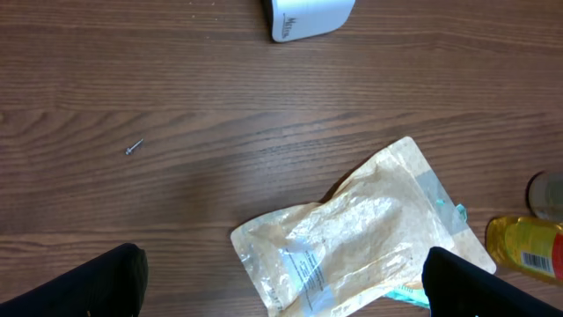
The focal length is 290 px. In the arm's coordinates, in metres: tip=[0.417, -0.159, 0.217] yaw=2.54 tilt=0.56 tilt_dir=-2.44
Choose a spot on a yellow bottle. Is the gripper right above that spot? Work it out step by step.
Yellow bottle: pixel (524, 238)
Spot straight below the gripper: (248, 205)
Error right in the image ≈ 0.298 m
Error up in the image ≈ -0.032 m
Image right, in the arm's axes = (cos(yaw), sin(yaw)) = (cos(2.54), sin(2.54)) = (-0.824, 0.566)
Image up, in the arm's axes = (-sin(yaw), cos(yaw)) = (-0.566, -0.824)
Move = error right × image right + error up × image up = 0.298 × (-0.824, 0.566) + (-0.032) × (-0.566, -0.824) = (-0.227, 0.195) m
New position = tip + move = (0.417, -0.159) + (-0.227, 0.195) = (0.190, 0.036) m
Distance to move = √((-0.227)² + 0.195²) = 0.299 m
Lined up (within 0.02 m)? 0.299 ≥ 0.02, so no
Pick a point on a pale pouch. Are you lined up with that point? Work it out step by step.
Pale pouch: pixel (329, 254)
Spot straight below the gripper: (248, 205)
Error right in the image ≈ 0.082 m
Error up in the image ≈ -0.048 m
Image right, in the arm's axes = (cos(yaw), sin(yaw)) = (cos(2.54), sin(2.54)) = (-0.824, 0.566)
Image up, in the arm's axes = (-sin(yaw), cos(yaw)) = (-0.566, -0.824)
Move = error right × image right + error up × image up = 0.082 × (-0.824, 0.566) + (-0.048) × (-0.566, -0.824) = (-0.040, 0.086) m
New position = tip + move = (0.417, -0.159) + (-0.040, 0.086) = (0.377, -0.073) m
Distance to move = √((-0.040)² + 0.086²) = 0.095 m
Lined up (within 0.02 m)? 0.095 ≥ 0.02, so no
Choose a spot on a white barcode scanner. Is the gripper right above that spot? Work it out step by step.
White barcode scanner: pixel (303, 18)
Spot straight below the gripper: (248, 205)
Error right in the image ≈ 0.051 m
Error up in the image ≈ 0.193 m
Image right, in the arm's axes = (cos(yaw), sin(yaw)) = (cos(2.54), sin(2.54)) = (-0.824, 0.566)
Image up, in the arm's axes = (-sin(yaw), cos(yaw)) = (-0.566, -0.824)
Move = error right × image right + error up × image up = 0.051 × (-0.824, 0.566) + 0.193 × (-0.566, -0.824) = (-0.151, -0.130) m
New position = tip + move = (0.417, -0.159) + (-0.151, -0.130) = (0.266, -0.289) m
Distance to move = √((-0.151)² + (-0.130)²) = 0.199 m
Lined up (within 0.02 m)? 0.199 ≥ 0.02, so no
